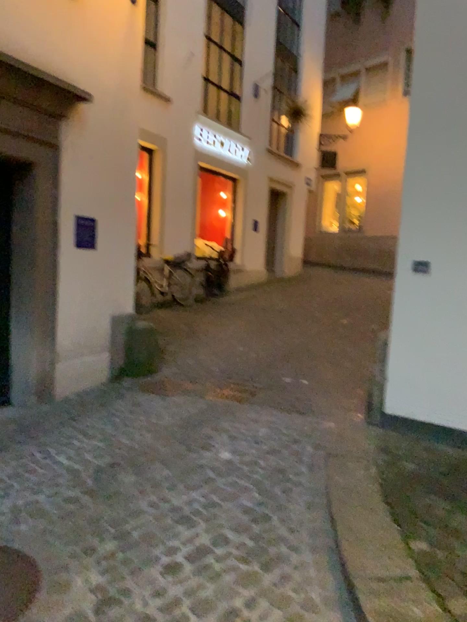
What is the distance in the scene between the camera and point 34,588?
6.62 feet

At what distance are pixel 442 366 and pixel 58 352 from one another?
10.0 feet

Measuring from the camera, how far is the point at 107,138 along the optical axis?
471cm

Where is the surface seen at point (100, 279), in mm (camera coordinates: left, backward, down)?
(1232, -4785, -230)

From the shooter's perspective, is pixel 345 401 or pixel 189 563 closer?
pixel 189 563

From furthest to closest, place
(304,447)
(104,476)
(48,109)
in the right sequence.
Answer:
(48,109), (304,447), (104,476)

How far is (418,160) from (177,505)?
263 centimetres

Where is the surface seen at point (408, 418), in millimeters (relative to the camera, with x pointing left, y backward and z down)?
(-1219, -3570, 788)

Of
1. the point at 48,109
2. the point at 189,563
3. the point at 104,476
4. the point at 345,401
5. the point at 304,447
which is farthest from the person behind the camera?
the point at 345,401

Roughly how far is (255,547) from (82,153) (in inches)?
140

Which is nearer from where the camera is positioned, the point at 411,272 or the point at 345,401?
the point at 411,272

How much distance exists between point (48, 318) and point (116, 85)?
2296mm

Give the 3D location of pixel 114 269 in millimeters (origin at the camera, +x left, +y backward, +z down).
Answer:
(1138, -4965, -332)

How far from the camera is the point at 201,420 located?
3811 mm

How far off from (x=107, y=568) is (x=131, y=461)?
103 centimetres

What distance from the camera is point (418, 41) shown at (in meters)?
3.39

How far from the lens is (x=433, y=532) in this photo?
2318 mm

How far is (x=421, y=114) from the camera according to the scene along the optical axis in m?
3.41

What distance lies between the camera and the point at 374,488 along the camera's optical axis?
2.72m

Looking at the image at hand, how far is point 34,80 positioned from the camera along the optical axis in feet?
12.9

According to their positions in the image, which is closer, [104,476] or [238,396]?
[104,476]

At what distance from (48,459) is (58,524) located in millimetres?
789

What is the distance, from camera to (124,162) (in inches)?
191
